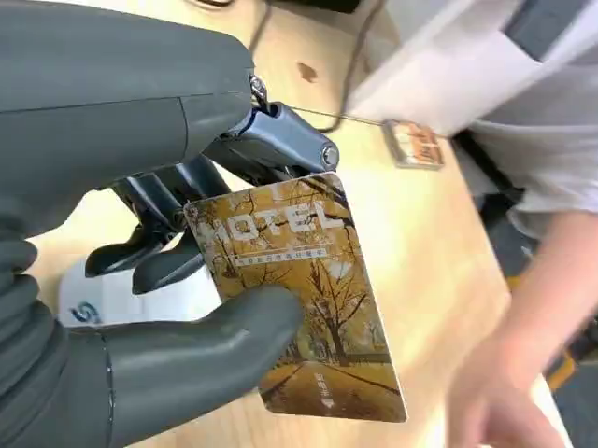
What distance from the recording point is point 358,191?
40.7cm

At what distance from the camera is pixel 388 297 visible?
36.7 cm

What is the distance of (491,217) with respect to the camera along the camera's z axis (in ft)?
2.731

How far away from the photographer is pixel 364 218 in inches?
15.59

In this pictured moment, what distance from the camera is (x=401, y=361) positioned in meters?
0.346

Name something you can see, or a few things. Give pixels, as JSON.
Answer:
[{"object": "white sensor", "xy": [131, 299]}, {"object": "card", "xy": [304, 289]}]
